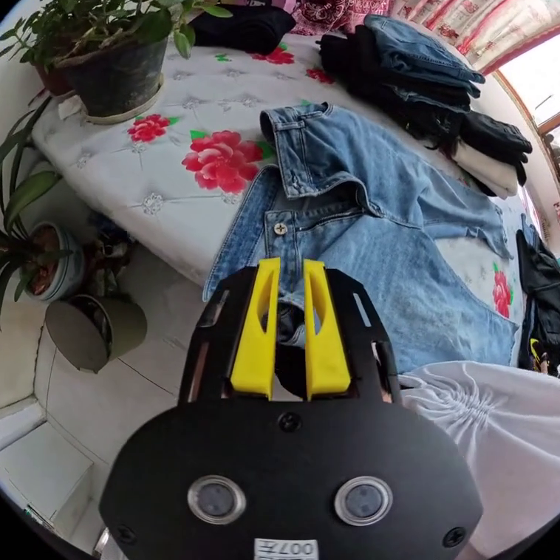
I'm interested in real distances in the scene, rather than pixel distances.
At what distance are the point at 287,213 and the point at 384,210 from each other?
0.15 m

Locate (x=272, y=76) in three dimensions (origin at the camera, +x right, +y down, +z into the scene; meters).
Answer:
(-0.027, -0.441, 0.317)

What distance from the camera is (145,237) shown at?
25.8 cm

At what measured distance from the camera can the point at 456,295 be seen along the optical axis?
0.34 meters

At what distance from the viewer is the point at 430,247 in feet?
0.98

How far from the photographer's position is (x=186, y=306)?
954 millimetres

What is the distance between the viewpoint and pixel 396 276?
286 mm

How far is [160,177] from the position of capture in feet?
0.81

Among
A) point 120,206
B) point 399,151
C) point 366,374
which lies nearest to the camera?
point 366,374

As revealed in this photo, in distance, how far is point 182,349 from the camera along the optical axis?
3.034 feet

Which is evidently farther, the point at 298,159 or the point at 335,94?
the point at 335,94

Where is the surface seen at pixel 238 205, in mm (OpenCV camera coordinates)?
(-57, -99, 267)

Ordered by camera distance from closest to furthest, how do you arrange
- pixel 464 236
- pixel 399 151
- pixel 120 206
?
pixel 120 206 → pixel 399 151 → pixel 464 236

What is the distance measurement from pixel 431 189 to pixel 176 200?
499mm

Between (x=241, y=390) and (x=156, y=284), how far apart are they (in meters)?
1.04

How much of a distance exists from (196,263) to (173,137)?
0.694 ft

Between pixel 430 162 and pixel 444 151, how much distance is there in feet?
0.46

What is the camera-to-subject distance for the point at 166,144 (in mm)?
253

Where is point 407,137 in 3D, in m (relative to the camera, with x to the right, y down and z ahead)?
(0.329, -0.365, 0.394)

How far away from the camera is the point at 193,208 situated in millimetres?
253

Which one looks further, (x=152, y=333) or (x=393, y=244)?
(x=152, y=333)

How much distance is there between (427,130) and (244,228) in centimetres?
52.7

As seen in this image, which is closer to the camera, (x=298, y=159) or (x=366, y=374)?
(x=366, y=374)
